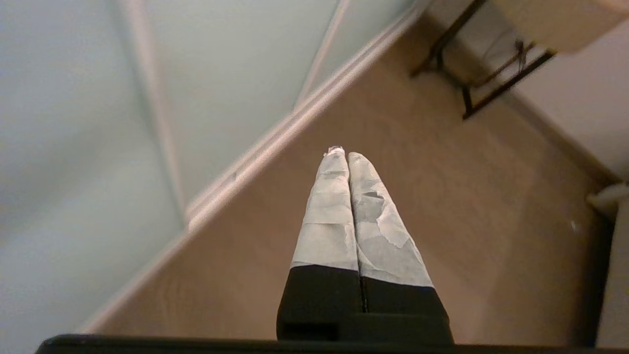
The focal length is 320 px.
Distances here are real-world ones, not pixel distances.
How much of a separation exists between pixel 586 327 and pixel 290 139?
1.41m

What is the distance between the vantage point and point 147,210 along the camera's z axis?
55.0 cm

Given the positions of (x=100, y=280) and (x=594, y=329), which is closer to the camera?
(x=100, y=280)

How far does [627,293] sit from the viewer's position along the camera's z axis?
1208mm

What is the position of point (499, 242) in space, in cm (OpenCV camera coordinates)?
(76.4, 26.0, 129.1)

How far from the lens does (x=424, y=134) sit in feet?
4.60

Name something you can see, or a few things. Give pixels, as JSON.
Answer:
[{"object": "door", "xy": [74, 98]}]

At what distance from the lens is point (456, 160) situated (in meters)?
1.40

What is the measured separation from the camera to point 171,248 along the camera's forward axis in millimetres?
809

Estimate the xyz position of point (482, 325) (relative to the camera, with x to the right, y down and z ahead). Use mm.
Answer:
(591, 516, 1098)

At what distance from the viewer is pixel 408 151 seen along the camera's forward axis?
1.33 meters

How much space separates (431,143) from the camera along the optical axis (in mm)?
1394

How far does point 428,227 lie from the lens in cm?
119.7

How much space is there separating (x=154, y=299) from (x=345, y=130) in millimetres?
880

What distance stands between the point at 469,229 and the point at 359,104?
0.69 m

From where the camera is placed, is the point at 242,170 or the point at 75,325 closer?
the point at 75,325

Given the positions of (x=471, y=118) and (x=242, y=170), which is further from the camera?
(x=471, y=118)

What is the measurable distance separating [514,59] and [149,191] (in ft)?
5.35
